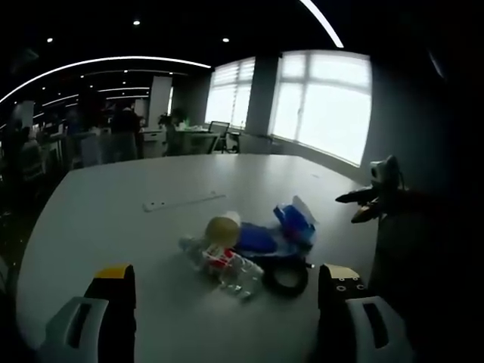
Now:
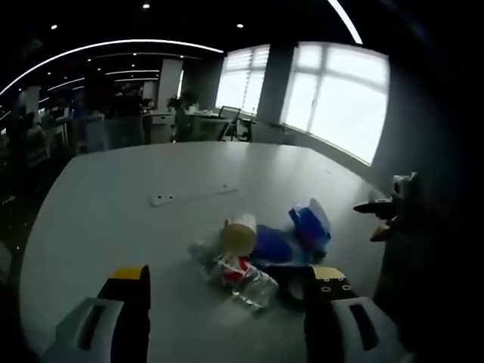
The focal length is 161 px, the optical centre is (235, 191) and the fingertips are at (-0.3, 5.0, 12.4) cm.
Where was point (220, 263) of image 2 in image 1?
[205, 253]
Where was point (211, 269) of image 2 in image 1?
[198, 260]
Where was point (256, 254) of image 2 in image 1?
[242, 247]
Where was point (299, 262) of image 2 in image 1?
[284, 253]
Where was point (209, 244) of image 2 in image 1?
[197, 238]
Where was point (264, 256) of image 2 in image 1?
[249, 248]
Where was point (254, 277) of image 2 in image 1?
[240, 265]
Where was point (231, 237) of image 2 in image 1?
[215, 230]
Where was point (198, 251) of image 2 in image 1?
[187, 245]
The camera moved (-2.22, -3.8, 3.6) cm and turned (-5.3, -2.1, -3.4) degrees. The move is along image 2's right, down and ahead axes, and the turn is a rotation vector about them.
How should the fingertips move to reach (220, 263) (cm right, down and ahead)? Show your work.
Match in image 1: (205, 253)
Lens distortion: small
With the camera's turn undone = (205, 253) rotated by (5.3, 2.1, 3.4) degrees = (209, 234)
Shift in y = 234 - 263 = -29 px
Pixels from centre = 234 - 191 = 43 px
Depth = (focal length × move down - pixels from centre × move ahead) / shift = (161 × (-3.8) - 43 × 3.6) / (-29) = (-611.8 - 154.8) / (-29) = -766.6 / (-29) = 26.4 cm
Right of the camera ≈ -2.6 cm
Down from the camera ≈ 12.8 cm
From the fingertips = (right, down, depth) - fingertips = (-2.6, 12.8, 26.4) - (-0.3, 5.0, 12.4) = (-2.3, 7.8, 14.0) cm
Is that point where the fingertips would close? no
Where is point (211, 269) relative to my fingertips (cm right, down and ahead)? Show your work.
Match in image 1: (198, 260)
Lens distortion: too large to triangulate
Depth by eye ≈ 25.7 cm
Right of the camera ≈ -4.2 cm
Down from the camera ≈ 13.8 cm
From the fingertips = (right, down, depth) - fingertips = (-4.2, 13.8, 25.7) - (-0.3, 5.0, 12.4) = (-3.9, 8.8, 13.3) cm
Is that point where the fingertips would close? no
